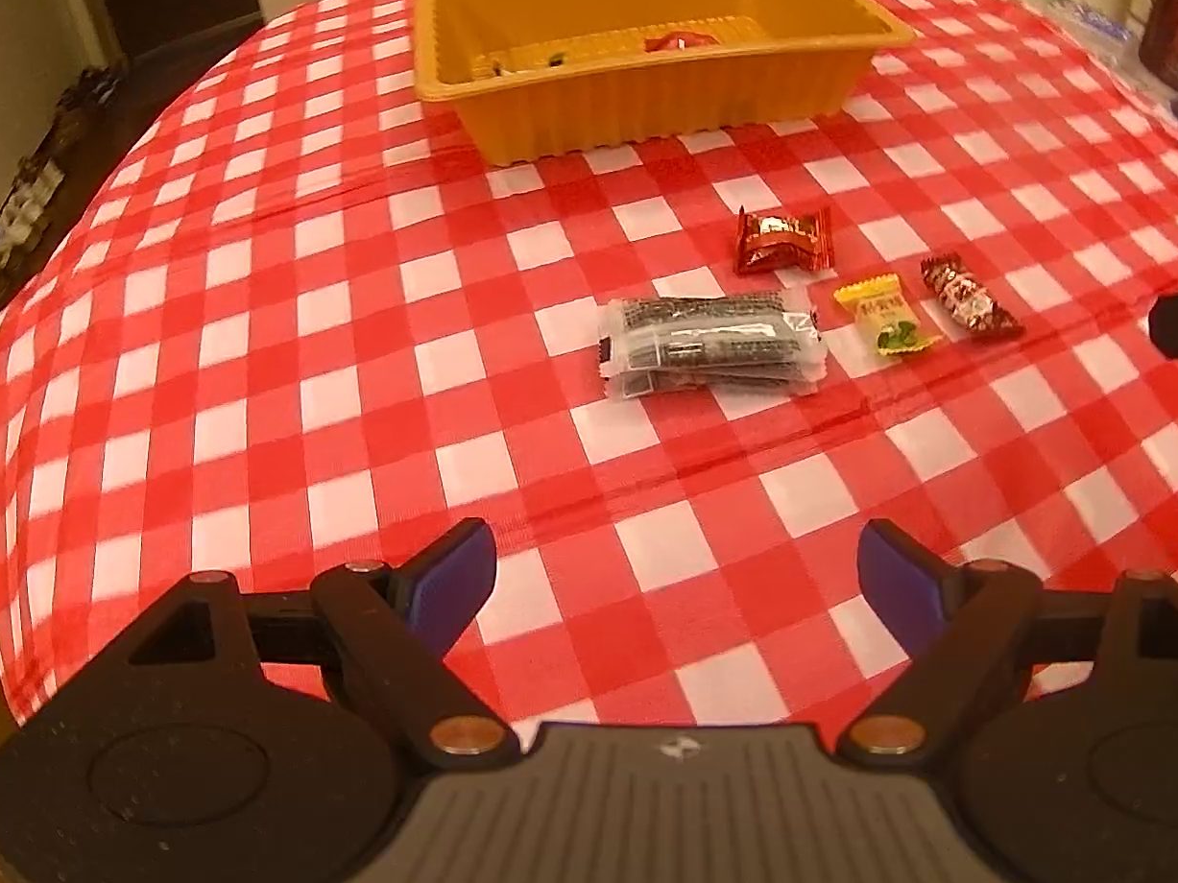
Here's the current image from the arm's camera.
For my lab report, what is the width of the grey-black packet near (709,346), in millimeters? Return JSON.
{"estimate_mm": 36}

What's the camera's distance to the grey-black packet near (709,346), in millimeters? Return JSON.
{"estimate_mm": 271}

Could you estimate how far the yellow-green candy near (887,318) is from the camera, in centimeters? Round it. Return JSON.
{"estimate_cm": 30}

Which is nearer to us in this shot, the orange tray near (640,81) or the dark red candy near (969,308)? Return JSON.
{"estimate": "dark red candy"}

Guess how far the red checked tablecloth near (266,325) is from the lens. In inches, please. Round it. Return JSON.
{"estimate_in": 12}

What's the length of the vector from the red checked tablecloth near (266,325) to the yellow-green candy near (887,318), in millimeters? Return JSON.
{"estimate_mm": 287}

